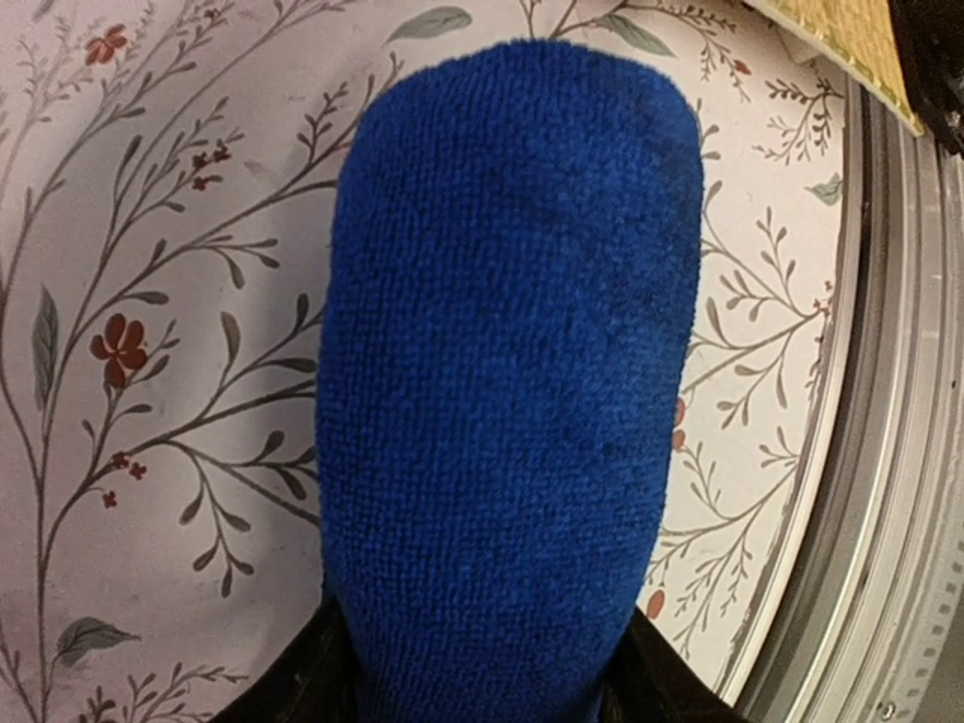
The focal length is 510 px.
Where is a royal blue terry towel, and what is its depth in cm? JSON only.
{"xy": [517, 237], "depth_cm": 5.6}
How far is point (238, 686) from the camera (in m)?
0.094
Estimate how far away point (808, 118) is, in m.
0.157
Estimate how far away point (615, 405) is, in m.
0.060
